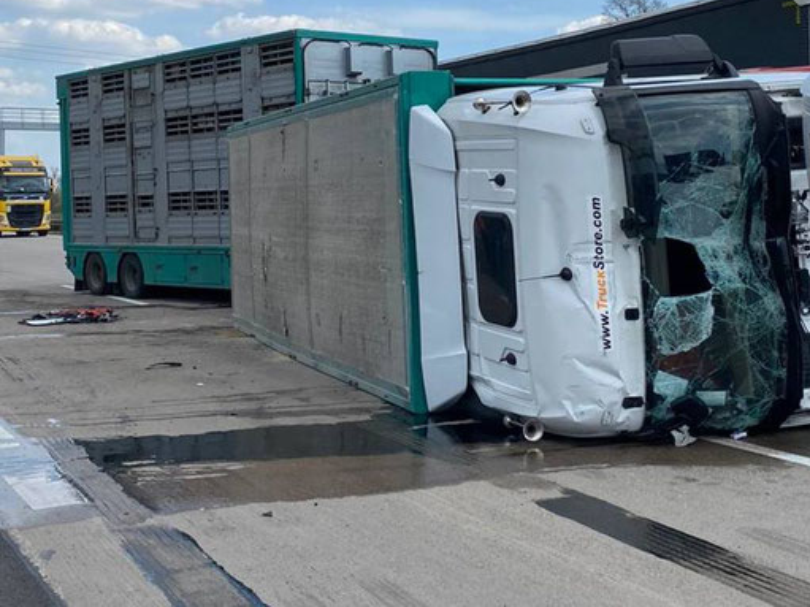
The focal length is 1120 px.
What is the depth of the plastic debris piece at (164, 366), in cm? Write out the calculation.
Edges: (147, 366), (183, 364)
Actual size ≈ 37.1 cm
Size in the image = √((183 - 147)² + (366 - 364)²) = 36 px
Distance from the camera = focal length · actual size / size in the image = 1120 · 37.1 / 36 = 1154.2 cm
